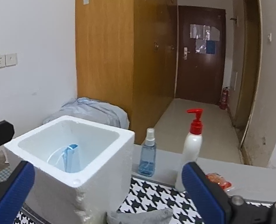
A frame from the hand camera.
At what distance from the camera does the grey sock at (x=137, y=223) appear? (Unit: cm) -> Close to 28.9 cm.
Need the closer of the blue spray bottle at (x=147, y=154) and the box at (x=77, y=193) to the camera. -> The box, I think.
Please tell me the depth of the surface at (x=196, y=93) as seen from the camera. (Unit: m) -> It's about 3.762 m away.
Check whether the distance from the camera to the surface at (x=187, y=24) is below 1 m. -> no
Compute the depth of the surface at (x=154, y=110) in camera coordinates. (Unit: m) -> Maybe 2.348 m.
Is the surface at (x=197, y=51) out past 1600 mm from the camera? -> yes
